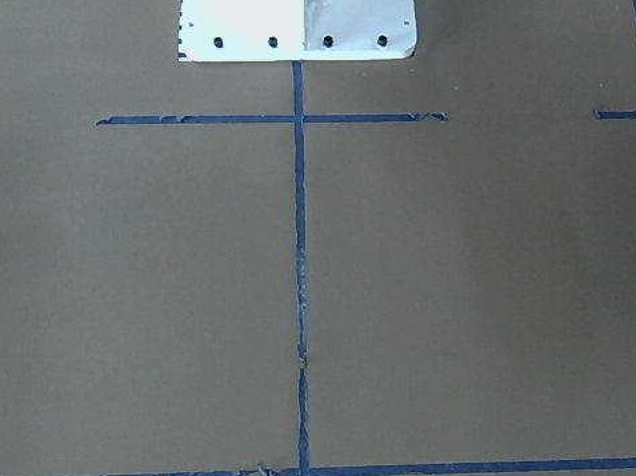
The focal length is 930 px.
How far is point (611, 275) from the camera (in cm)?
93.6
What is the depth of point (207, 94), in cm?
100.6
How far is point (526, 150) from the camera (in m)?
1.000
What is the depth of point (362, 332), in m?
0.896
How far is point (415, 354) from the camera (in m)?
0.893
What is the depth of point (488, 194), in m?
0.971
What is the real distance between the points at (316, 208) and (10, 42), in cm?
40.0
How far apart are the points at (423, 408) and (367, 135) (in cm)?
31.5
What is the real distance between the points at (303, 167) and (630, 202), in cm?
34.5
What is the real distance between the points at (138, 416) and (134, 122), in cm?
33.6
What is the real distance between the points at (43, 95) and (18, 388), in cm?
34.4
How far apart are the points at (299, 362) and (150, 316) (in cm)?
15.2
